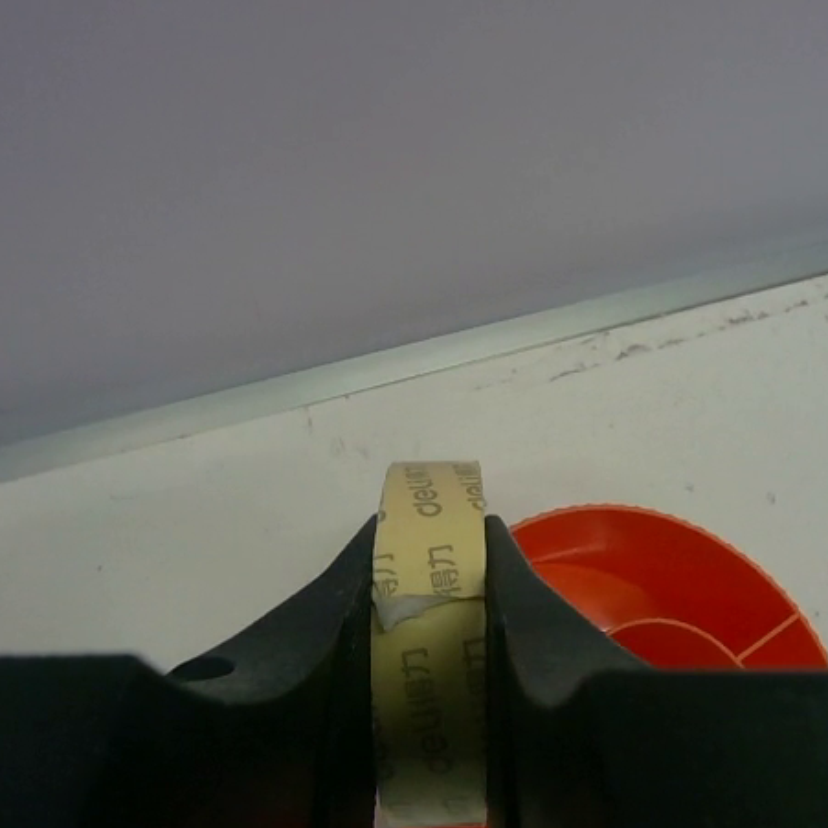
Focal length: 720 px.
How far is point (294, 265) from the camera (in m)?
0.295
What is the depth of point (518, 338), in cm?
38.7
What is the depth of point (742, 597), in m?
0.243
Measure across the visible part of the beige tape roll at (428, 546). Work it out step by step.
Actual size ≈ 6.8 cm
Edge pixels: (428, 463), (428, 827)
Size in pixels = 827 − 463 = 364 px
